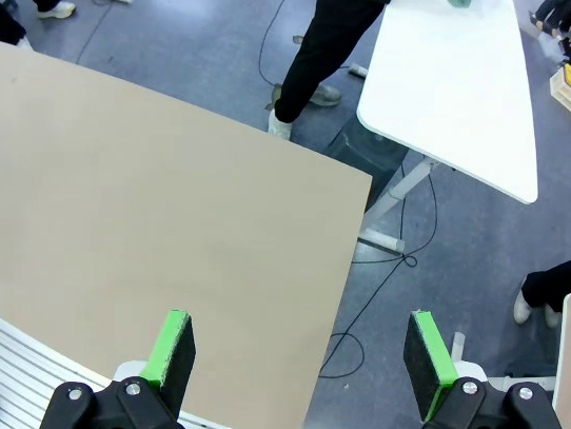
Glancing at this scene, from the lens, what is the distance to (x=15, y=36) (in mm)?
1605

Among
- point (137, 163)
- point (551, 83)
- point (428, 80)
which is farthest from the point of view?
point (551, 83)

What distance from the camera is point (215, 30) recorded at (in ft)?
6.751

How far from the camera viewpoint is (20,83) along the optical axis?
0.766 metres

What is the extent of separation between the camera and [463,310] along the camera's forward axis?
1733mm

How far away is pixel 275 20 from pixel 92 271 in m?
2.033

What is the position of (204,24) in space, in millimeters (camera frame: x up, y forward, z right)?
(1133, 2060, -492)

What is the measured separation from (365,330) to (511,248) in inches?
41.03

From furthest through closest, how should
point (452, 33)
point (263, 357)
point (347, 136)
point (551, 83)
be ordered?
1. point (551, 83)
2. point (347, 136)
3. point (452, 33)
4. point (263, 357)

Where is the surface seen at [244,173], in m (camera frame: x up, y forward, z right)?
(0.086, 0.795, -0.085)

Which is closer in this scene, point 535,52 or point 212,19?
point 212,19

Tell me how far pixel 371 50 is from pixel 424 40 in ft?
4.160

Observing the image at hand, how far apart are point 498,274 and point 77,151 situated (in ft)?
6.609

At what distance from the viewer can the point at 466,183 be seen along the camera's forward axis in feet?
6.577

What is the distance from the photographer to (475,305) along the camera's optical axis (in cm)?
175.6

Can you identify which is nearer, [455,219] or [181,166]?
[181,166]

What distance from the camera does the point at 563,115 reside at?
2530 mm

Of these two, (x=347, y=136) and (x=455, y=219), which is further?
(x=455, y=219)

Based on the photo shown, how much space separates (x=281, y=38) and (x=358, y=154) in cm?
112.8

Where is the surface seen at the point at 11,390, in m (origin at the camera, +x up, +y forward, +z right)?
(-0.406, 0.648, -0.638)

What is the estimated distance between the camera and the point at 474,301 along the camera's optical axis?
1760 mm

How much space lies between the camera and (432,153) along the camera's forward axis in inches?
36.48

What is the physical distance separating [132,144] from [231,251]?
317 mm
